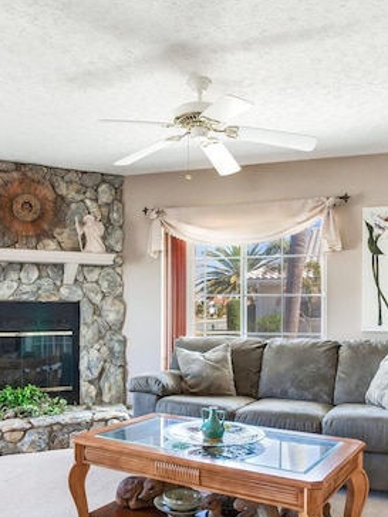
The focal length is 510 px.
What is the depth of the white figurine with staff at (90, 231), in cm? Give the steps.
Edges: (90, 213), (91, 253)
True size ≈ 36.0 cm
Size in pixels = √((91 - 90)² + (253 - 213)²) = 40 px
Distance = focal length × true size / size in pixels = 510 × 36.0 / 40 = 459.0 cm
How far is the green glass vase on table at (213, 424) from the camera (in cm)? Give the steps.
Edges: (213, 407), (213, 441)
True size ≈ 16.6 cm
Size in pixels = 441 - 407 = 34 px
Distance = focal length × true size / size in pixels = 510 × 16.6 / 34 = 249.0 cm
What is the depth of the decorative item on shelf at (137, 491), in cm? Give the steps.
Edges: (116, 490), (164, 490)
True size ≈ 25.3 cm
Size in pixels = 164 - 116 = 48 px
Distance = focal length × true size / size in pixels = 510 × 25.3 / 48 = 268.8 cm
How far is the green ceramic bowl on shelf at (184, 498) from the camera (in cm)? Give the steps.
Edges: (161, 495), (202, 501)
True size ≈ 20.7 cm
Size in pixels = √((202 - 161)² + (501 - 495)²) = 41 px
Distance = focal length × true size / size in pixels = 510 × 20.7 / 41 = 257.5 cm
